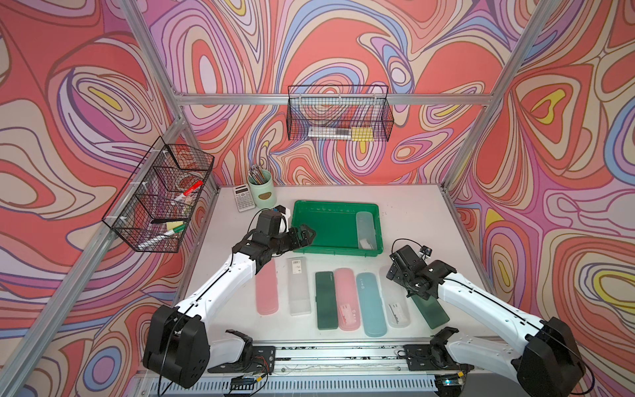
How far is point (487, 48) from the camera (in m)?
0.81
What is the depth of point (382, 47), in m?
0.81
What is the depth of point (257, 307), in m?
0.84
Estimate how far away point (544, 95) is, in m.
0.72
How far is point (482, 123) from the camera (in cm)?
97.3
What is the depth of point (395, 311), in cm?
83.0
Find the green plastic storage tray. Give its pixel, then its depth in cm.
(334, 223), 110.2 cm
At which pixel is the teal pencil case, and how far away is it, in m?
(373, 317), 0.822 m
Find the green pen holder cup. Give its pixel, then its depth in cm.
(260, 182), 106.7 cm
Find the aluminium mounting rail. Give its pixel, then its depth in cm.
(374, 358), 77.3 cm
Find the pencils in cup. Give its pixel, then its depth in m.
(255, 173), 1.043 m
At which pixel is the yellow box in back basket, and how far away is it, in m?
(366, 133), 0.929 m
